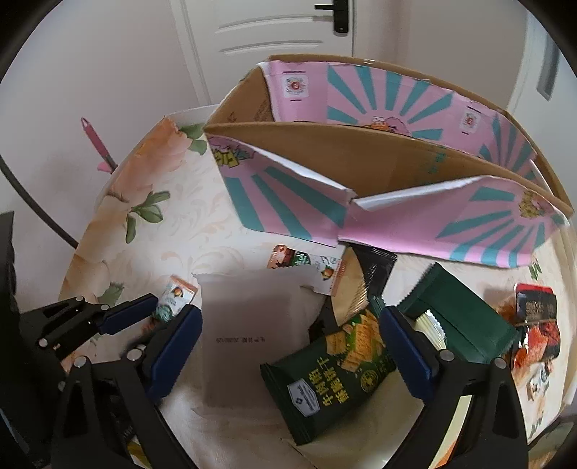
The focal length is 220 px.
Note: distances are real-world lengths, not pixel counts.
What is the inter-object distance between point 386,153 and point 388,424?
132 mm

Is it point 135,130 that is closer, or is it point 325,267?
point 325,267

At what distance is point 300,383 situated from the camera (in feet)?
0.311

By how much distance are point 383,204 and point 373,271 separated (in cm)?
6.4

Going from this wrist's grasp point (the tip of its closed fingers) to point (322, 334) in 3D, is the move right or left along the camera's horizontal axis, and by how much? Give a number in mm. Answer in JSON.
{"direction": "right", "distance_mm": 21}

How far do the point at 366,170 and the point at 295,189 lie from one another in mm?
45

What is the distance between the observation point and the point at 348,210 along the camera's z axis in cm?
13.5

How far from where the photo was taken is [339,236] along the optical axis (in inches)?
6.42

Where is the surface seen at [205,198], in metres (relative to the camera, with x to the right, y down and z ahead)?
(-0.086, -0.050, 0.214)

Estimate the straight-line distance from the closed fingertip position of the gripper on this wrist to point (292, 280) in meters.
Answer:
0.018

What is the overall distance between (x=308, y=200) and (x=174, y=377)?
0.121 metres

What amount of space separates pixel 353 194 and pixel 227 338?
0.355ft

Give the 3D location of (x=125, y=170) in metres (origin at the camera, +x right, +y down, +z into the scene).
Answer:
(-0.211, -0.099, 0.216)

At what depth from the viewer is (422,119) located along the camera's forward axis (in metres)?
0.197

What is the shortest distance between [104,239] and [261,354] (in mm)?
239

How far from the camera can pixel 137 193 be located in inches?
9.21

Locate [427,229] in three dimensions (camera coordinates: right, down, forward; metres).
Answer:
(0.098, -0.012, 0.135)

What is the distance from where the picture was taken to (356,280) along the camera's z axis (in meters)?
0.148

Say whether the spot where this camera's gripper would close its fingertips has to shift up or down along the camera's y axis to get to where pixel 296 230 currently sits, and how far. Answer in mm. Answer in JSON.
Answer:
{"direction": "up", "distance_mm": 49}

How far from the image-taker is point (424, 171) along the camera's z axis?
0.095 metres

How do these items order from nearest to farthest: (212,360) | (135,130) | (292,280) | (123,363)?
(123,363) → (212,360) → (292,280) → (135,130)

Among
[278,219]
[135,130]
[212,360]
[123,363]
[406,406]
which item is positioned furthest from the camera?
[135,130]

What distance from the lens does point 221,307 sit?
0.127 metres

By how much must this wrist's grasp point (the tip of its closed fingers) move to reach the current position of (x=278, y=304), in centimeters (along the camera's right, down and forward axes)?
(-0.7, -0.3, -0.3)

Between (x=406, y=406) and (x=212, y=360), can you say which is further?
(x=212, y=360)

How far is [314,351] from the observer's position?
0.106 metres
